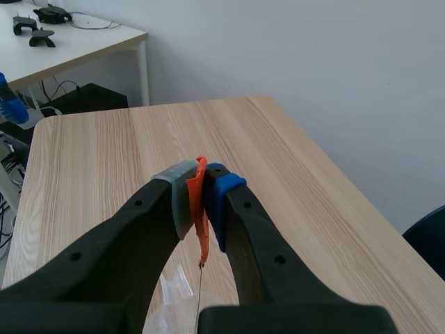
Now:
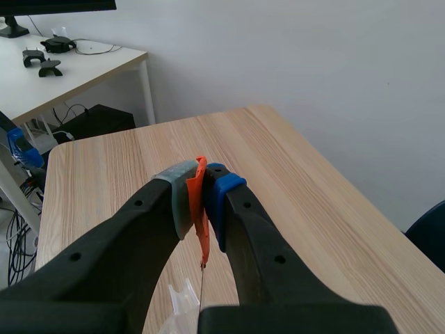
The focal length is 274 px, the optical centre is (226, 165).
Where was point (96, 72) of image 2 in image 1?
[91, 47]
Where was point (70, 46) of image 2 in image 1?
[65, 18]
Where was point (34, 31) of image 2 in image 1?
[28, 0]
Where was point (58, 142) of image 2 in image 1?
[46, 116]
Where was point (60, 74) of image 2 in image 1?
[53, 45]
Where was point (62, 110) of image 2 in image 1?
[52, 86]
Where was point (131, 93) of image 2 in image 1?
[126, 74]
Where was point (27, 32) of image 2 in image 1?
[20, 0]
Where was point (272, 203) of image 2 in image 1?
[270, 195]
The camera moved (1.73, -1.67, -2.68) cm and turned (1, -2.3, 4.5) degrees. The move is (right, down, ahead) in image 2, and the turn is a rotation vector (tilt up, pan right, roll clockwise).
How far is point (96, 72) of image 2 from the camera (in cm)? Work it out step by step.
In image 1: (91, 47)
Lens distortion: small
Without the rotation = (91, 47) rotated by (-1, 2.3, -4.5) degrees = (97, 65)
Disparity in y = 65 - 72 = -7 px, too small to triangulate
Estimated depth ≈ 97.6 cm
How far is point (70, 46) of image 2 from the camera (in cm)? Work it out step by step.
In image 1: (65, 18)
Lens distortion: small
Without the rotation = (65, 18) rotated by (-1, 2.3, -4.5) degrees = (70, 40)
Disparity in y = 40 - 46 = -6 px, too small to triangulate
Estimated depth ≈ 115.2 cm
